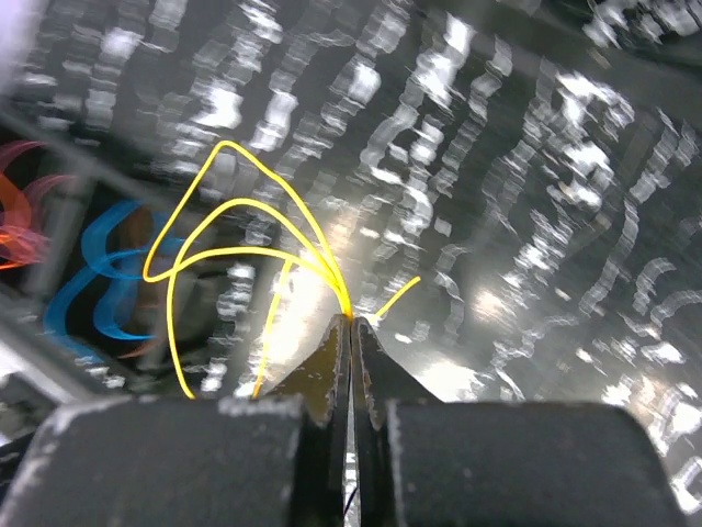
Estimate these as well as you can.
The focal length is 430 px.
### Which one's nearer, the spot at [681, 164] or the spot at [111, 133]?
spot at [681, 164]

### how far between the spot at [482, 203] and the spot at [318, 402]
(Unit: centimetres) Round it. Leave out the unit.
29

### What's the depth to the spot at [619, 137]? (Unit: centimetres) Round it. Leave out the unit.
31

